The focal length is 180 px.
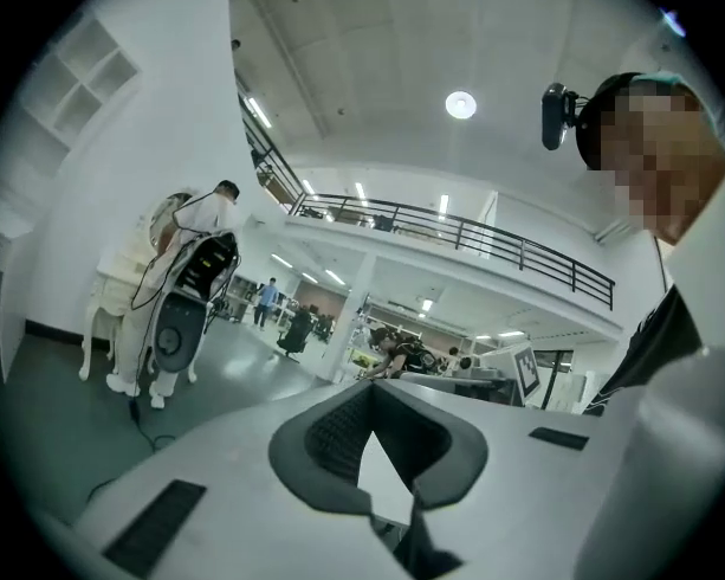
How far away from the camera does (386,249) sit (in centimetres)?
313.2

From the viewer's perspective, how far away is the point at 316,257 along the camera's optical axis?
5381 mm

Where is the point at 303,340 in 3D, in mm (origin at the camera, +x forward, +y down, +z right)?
(3638, 1069, -1264)

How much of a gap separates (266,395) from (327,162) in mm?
5630

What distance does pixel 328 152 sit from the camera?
4.527 metres

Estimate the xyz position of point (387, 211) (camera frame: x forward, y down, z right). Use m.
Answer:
(3.548, -1.651, 0.512)

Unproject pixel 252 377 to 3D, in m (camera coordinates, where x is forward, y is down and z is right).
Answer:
(1.873, 1.059, -1.357)

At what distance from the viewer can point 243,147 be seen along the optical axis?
4.439ft

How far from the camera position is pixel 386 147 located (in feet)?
12.639

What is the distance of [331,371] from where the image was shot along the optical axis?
8.968 feet

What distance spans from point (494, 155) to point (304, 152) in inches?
213.30

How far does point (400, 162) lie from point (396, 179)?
138.4 centimetres

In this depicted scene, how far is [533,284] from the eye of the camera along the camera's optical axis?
87.24 inches

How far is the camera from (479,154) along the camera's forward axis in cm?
303.2

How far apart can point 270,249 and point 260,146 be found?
9.983 feet

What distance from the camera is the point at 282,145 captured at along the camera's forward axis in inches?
201.12

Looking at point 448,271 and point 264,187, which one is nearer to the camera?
point 448,271

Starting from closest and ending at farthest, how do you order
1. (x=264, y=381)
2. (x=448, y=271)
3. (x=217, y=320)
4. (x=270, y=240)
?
(x=264, y=381), (x=448, y=271), (x=217, y=320), (x=270, y=240)

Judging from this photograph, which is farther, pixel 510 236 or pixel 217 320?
pixel 217 320

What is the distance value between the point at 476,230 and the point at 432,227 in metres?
0.921

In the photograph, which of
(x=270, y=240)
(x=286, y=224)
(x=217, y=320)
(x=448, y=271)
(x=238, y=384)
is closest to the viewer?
(x=238, y=384)

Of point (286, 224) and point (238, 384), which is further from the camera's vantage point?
point (286, 224)

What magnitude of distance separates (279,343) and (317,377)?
3.810 ft
